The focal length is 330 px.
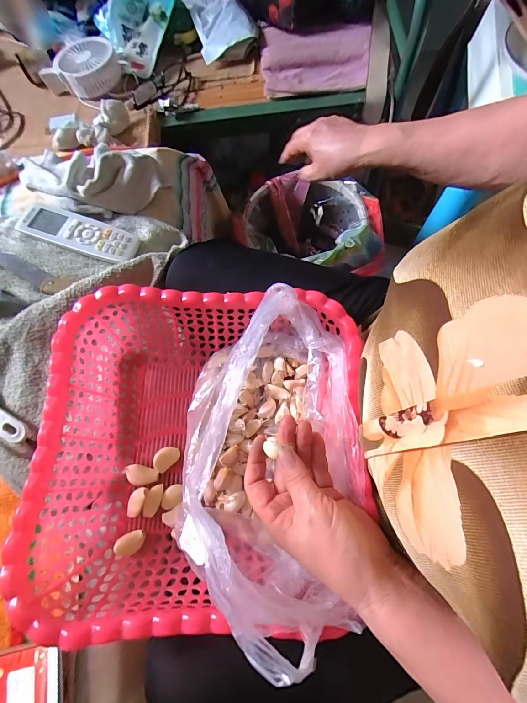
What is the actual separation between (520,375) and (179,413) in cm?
33.0

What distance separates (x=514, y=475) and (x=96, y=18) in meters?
1.116

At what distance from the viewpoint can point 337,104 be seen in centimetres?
62.8

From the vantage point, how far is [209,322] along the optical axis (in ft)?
1.260

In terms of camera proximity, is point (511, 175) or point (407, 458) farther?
point (511, 175)

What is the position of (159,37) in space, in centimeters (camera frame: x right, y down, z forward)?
(-23.2, -69.9, 72.5)

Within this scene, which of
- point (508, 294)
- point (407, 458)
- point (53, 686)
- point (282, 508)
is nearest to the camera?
point (508, 294)

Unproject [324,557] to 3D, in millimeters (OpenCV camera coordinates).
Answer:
(43, 145, 230)

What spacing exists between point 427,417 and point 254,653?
0.660 ft

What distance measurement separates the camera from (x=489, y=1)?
62.3 cm

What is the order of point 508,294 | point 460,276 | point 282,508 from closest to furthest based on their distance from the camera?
point 508,294 → point 460,276 → point 282,508

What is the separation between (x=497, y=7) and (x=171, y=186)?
707mm

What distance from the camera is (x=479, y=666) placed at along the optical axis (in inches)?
7.55

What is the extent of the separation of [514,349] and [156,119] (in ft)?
2.475

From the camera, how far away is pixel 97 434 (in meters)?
0.349

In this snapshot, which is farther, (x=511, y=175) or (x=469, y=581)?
(x=511, y=175)

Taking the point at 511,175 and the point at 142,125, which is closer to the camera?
the point at 511,175

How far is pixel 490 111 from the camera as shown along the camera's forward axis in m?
0.335

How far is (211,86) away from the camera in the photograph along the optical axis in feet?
2.287

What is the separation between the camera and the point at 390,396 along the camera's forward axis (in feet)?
0.773

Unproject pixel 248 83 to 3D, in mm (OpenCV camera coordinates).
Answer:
(-31, -563, 686)

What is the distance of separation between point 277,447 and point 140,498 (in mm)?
166

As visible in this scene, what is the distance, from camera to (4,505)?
0.343 m
